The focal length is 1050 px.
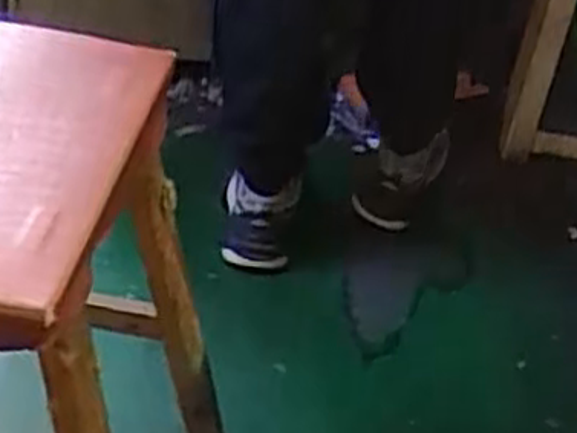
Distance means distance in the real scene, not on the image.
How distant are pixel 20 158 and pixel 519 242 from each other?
971 millimetres

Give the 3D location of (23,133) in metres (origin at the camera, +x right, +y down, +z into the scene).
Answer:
(-0.207, -0.065, 0.829)

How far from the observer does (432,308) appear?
4.918ft

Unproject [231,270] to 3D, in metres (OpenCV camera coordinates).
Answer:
(-0.079, 0.074, 1.476)

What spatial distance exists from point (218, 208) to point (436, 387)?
1.389 feet

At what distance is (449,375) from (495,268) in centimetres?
22.8

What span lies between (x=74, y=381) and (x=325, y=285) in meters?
0.695

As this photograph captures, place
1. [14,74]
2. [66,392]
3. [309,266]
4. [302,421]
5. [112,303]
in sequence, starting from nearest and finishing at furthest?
[66,392] → [14,74] → [112,303] → [302,421] → [309,266]

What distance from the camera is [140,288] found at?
1.053 metres

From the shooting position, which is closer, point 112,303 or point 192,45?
point 112,303

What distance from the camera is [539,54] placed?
1587mm

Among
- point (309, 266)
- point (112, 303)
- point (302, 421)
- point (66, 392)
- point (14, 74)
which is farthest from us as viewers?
point (309, 266)

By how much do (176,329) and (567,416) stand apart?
58.7 cm

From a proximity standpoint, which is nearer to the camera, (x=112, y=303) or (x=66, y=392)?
(x=66, y=392)

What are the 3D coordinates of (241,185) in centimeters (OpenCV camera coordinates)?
(-6.6, -4.3, 147.1)

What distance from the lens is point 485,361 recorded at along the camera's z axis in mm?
1439

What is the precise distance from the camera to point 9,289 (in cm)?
69.0

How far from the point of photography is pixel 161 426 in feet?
4.172

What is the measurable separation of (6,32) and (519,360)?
846 millimetres

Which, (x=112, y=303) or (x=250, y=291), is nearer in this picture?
(x=112, y=303)

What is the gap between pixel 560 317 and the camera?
1525 millimetres

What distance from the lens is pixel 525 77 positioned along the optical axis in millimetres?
1611

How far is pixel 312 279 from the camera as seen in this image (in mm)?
1459
